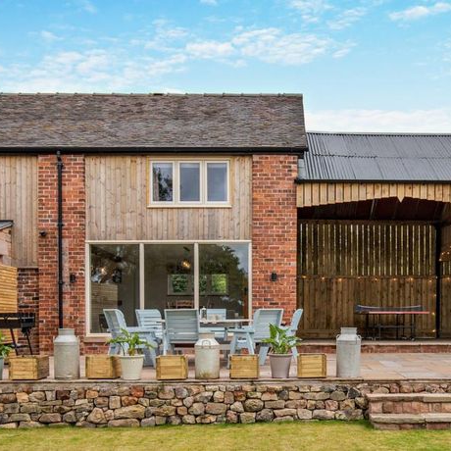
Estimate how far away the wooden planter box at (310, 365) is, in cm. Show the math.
Endpoints: (296, 365), (327, 365)
Physical size: about 36.7 cm
Size in the image = 327 - 296 = 31 px
Focal length: about 650 px
Depth = focal length * physical size / size in the image = 650 * 36.7 / 31 = 769.5 cm
